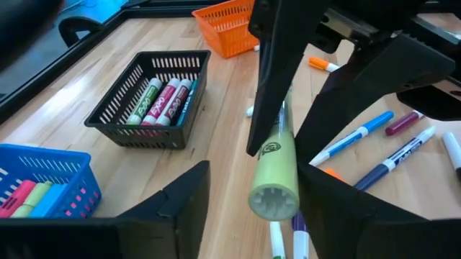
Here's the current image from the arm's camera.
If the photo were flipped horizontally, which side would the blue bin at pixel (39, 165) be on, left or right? right
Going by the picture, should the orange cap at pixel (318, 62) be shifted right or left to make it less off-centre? left
